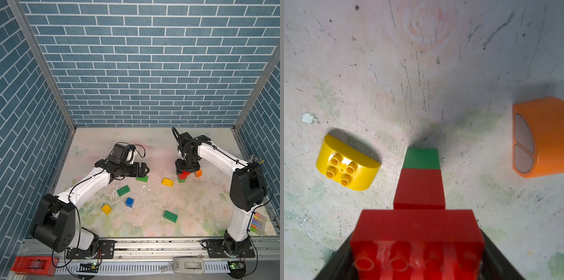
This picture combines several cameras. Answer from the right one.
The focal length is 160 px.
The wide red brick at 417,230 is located 30 millimetres from the end effector's fingertips.
